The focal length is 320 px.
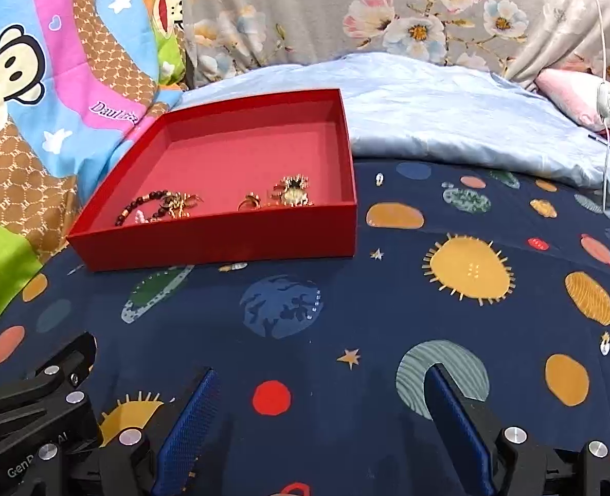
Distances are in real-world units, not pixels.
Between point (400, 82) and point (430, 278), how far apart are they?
75.0 cm

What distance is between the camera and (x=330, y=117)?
384 mm

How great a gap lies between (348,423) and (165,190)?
28.8 centimetres

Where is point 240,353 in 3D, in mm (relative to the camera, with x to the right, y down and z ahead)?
(-36, 57, 167)

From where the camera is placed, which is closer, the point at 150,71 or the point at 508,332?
the point at 508,332

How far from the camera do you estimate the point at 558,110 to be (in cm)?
71.2

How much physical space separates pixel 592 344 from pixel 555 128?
2.020 feet

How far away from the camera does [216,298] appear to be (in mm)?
203

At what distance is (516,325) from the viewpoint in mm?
160

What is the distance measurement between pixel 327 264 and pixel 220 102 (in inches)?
11.06

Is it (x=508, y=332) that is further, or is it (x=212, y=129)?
(x=212, y=129)

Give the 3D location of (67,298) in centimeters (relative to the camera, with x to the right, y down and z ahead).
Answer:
(-21.2, 3.6, 22.2)

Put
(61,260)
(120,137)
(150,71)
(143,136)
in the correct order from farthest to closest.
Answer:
(150,71), (120,137), (143,136), (61,260)

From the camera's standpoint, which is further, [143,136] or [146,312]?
[143,136]

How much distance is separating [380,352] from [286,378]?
0.051 m

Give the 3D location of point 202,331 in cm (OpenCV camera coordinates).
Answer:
(-6.3, 4.9, 18.1)

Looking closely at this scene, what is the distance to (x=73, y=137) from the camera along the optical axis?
40.3 centimetres

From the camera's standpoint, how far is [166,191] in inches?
12.30

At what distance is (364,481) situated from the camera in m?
0.105

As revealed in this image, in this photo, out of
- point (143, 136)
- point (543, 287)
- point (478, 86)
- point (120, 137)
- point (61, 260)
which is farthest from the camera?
point (478, 86)

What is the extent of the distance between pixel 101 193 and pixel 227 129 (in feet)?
0.632

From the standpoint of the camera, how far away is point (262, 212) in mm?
200

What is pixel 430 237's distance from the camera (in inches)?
9.37
